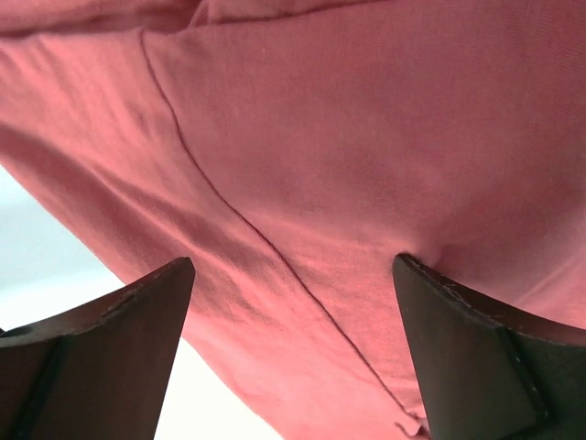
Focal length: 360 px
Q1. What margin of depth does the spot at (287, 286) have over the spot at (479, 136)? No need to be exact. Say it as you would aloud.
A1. Six centimetres

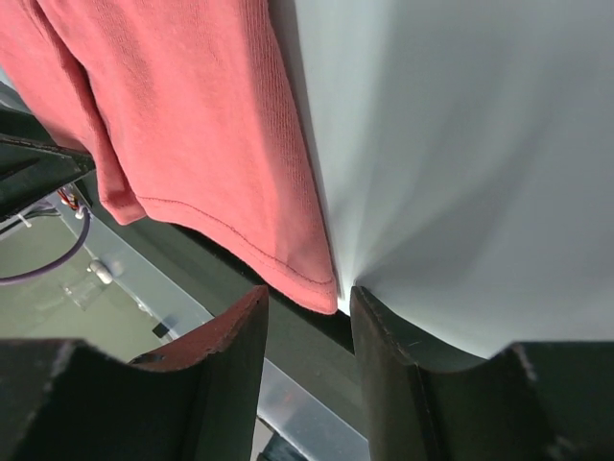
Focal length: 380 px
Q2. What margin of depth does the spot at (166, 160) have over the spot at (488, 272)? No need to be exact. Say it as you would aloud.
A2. Six centimetres

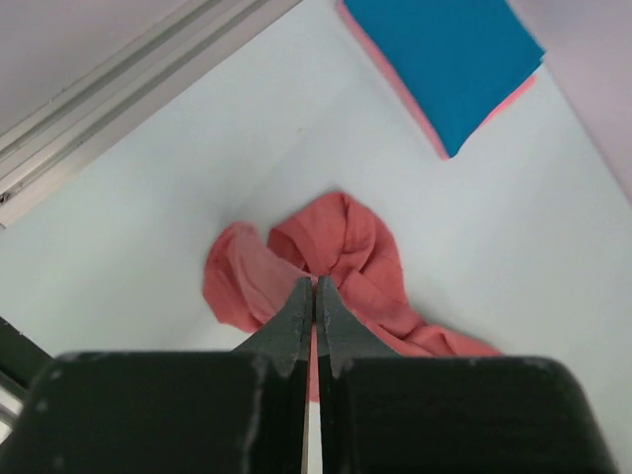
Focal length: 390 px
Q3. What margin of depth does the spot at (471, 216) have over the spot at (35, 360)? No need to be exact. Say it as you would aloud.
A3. Seventeen centimetres

